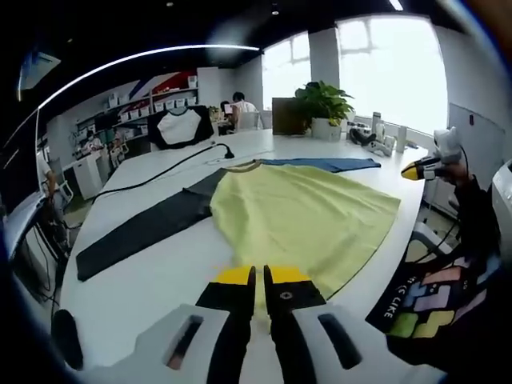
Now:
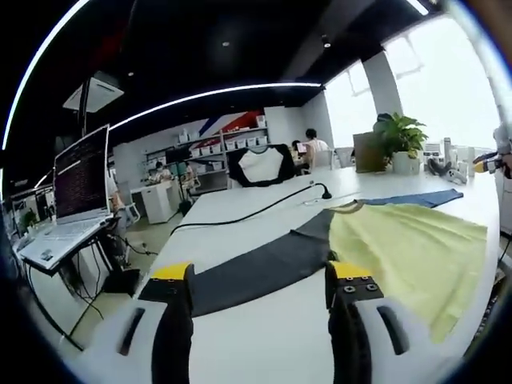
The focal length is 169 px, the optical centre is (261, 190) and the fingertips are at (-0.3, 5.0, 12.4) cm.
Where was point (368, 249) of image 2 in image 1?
[243, 205]
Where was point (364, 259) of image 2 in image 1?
[234, 214]
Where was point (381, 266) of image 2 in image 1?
[250, 221]
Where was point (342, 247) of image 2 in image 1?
[219, 203]
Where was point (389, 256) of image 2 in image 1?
[263, 213]
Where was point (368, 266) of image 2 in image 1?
[237, 220]
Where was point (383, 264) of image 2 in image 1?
[253, 220]
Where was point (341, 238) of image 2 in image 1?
[222, 194]
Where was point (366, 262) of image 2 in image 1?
[236, 217]
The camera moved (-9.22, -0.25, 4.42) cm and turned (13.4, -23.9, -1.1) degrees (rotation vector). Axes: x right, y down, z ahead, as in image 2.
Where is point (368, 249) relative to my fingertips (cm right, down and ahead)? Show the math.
Match in image 1: (243, 205)
Lens distortion: too large to triangulate
Depth ≈ 23.0 cm
Right of the camera ≈ 18.0 cm
Down from the camera ≈ 10.0 cm
From the fingertips = (right, down, depth) - fingertips = (18.0, 10.0, 23.0) - (-0.3, 5.0, 12.4) = (18.3, 5.0, 10.6) cm
Between the fingers? no
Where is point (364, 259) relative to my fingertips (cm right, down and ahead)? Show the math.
Match in image 1: (234, 214)
Lens distortion: too large to triangulate
Depth ≈ 21.3 cm
Right of the camera ≈ 16.2 cm
Down from the camera ≈ 11.0 cm
From the fingertips = (right, down, depth) - fingertips = (16.2, 11.0, 21.3) - (-0.3, 5.0, 12.4) = (16.5, 6.0, 8.9) cm
Between the fingers? no
